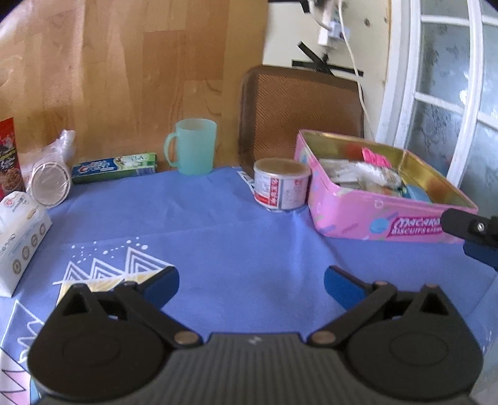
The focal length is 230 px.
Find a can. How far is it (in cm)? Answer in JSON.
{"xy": [282, 184], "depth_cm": 31.0}
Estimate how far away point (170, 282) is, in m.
0.12
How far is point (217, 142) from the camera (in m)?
0.52
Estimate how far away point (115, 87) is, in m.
0.38
